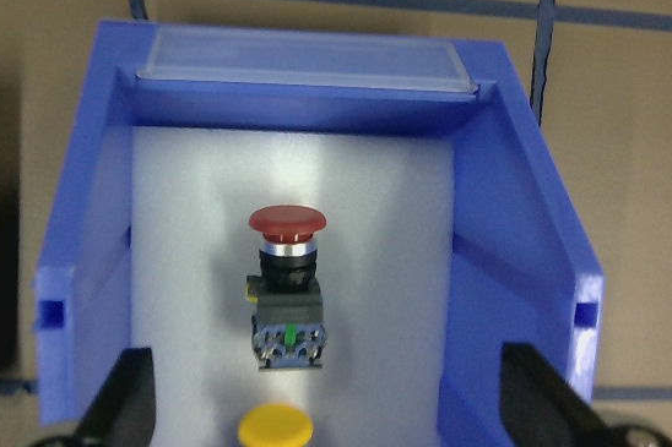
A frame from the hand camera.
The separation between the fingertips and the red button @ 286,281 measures 116 millimeters.
